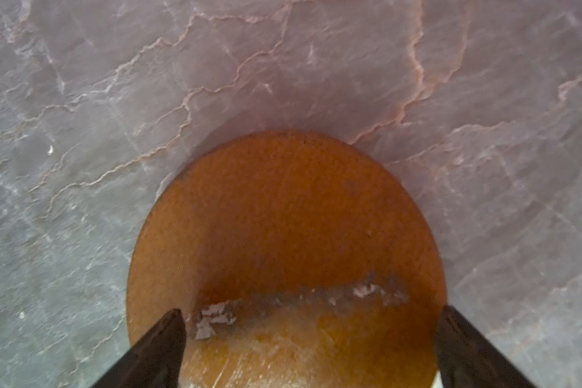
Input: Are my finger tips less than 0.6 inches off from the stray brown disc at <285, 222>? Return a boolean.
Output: false
